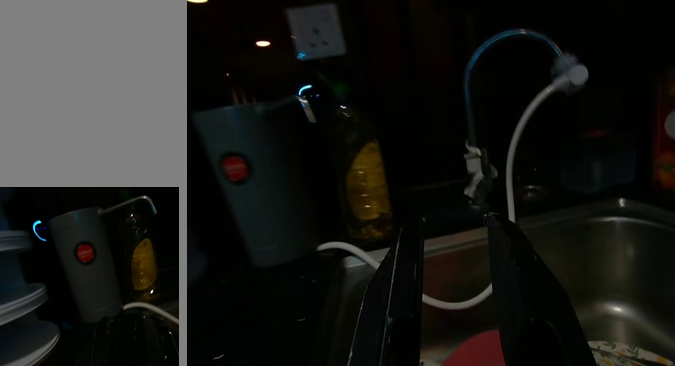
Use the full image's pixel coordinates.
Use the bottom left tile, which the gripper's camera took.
Query: narrower than 9 cm, the red badge at (85, 262)? Yes or no?
Result: yes
